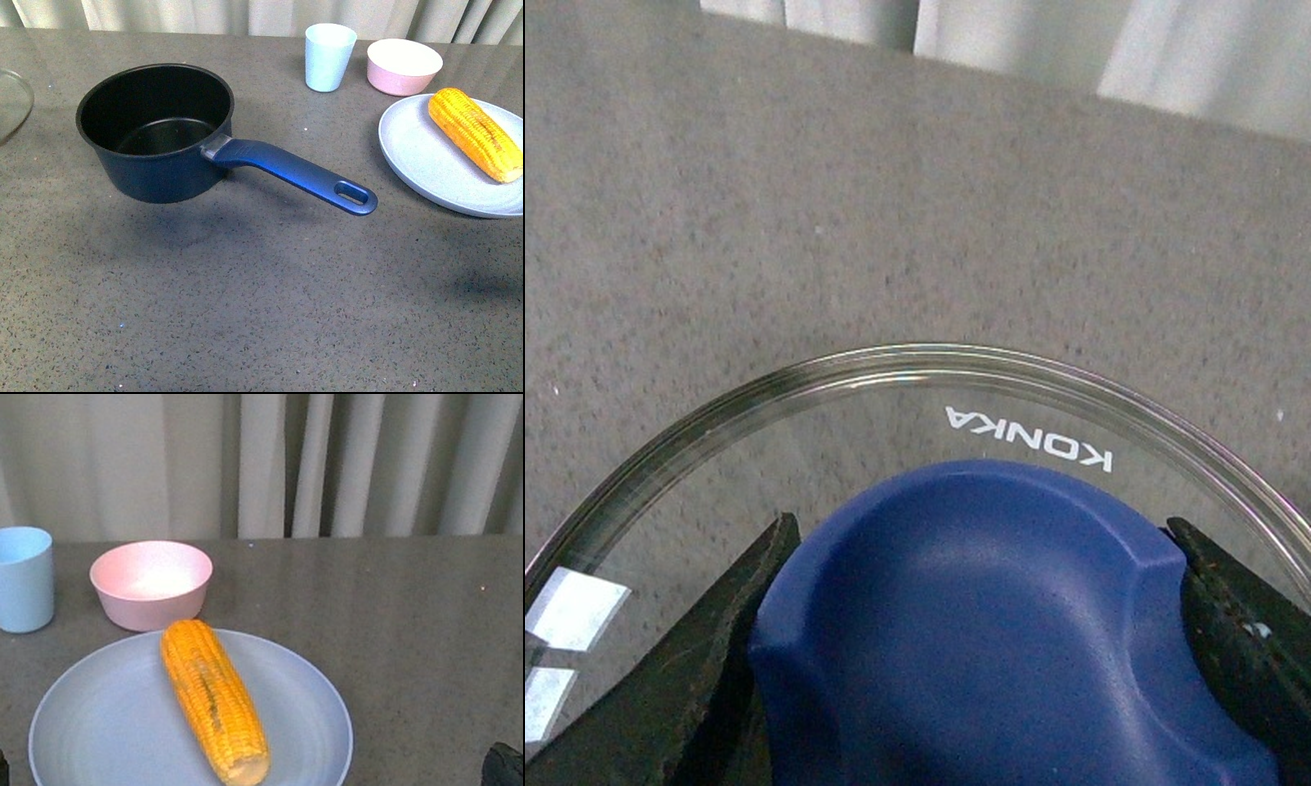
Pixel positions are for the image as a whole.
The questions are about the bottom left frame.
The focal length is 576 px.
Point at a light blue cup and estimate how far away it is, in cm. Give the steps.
Position in the image: (15, 574)
Edge pixels: (3, 528), (36, 630)
Apparent span = √((36 - 3)² + (630 - 528)²) = 107 px
Real span ≈ 10.2 cm
Depth = focal length · real span / apparent span = 576 · 10.2 / 107 = 54.9 cm
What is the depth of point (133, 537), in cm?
71.3
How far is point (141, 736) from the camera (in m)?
0.419
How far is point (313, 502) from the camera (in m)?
0.686
